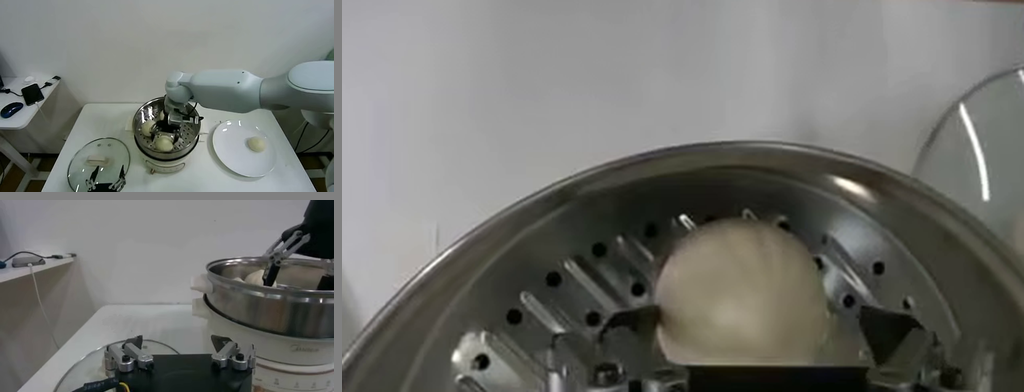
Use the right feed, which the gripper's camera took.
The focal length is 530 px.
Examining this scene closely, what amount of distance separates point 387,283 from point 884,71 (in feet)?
1.28

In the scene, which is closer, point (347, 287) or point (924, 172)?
point (347, 287)

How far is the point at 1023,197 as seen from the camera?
420 mm

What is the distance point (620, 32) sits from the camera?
1.259 ft

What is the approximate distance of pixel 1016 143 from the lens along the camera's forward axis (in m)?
0.42

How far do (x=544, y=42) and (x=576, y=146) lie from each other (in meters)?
0.08

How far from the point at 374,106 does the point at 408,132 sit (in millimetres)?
26

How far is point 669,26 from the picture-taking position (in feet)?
1.27

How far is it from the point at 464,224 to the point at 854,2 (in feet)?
1.10

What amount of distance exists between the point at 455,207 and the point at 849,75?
1.002 ft

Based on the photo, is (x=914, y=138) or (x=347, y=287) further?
(x=914, y=138)

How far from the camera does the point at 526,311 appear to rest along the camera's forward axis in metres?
0.25

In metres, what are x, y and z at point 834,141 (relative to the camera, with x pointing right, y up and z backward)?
(0.120, 0.043, -0.403)

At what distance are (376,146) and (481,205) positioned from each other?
7.6 centimetres

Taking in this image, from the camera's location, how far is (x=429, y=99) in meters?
0.37

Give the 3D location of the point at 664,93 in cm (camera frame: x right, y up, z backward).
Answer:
(-1.2, 7.5, -38.7)

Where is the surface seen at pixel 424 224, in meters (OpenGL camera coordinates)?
(-0.170, -0.019, -0.366)

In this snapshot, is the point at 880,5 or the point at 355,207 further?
the point at 880,5

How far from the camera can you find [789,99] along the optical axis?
15.67 inches

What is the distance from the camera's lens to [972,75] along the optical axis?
0.42 m

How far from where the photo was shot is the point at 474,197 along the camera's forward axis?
1.214 ft
